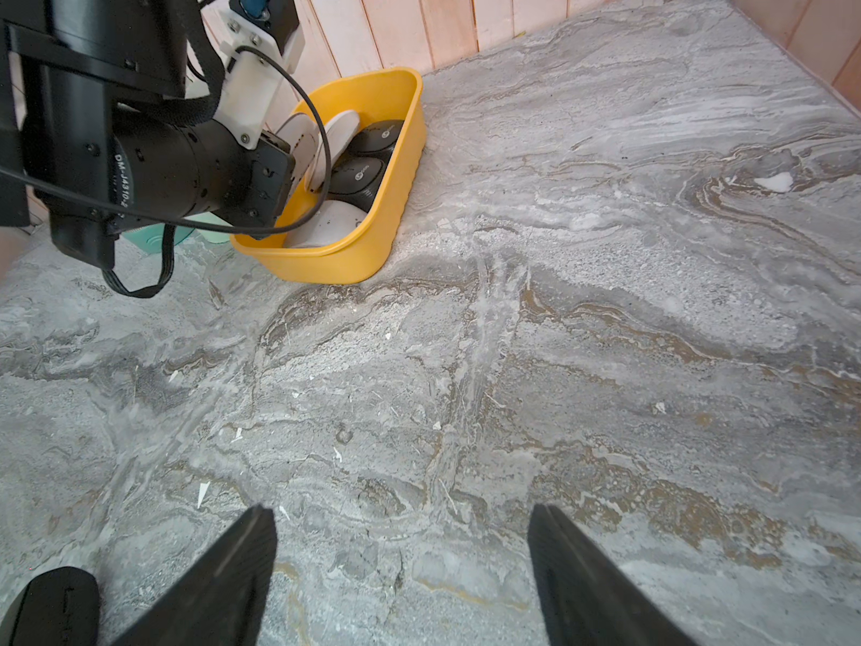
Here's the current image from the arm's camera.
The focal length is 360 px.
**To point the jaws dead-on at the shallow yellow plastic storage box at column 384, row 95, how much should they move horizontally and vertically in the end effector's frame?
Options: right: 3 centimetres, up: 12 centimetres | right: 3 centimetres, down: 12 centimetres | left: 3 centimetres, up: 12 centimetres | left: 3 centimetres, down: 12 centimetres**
left: 3 centimetres, up: 12 centimetres

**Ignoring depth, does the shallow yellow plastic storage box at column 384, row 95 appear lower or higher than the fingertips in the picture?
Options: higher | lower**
higher

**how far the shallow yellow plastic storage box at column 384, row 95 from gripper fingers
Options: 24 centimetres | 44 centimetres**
44 centimetres

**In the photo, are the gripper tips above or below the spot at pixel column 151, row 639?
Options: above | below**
above

